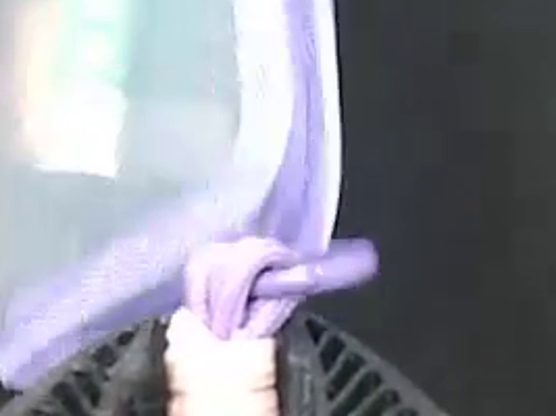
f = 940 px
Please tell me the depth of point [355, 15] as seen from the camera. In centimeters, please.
31.4 centimeters.
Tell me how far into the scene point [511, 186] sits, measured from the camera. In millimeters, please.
317 millimeters.
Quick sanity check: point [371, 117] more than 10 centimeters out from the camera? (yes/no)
Yes.
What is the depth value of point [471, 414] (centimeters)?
30.5 centimeters.
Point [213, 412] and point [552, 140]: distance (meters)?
0.225 meters.
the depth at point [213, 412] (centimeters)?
12.8 centimeters.
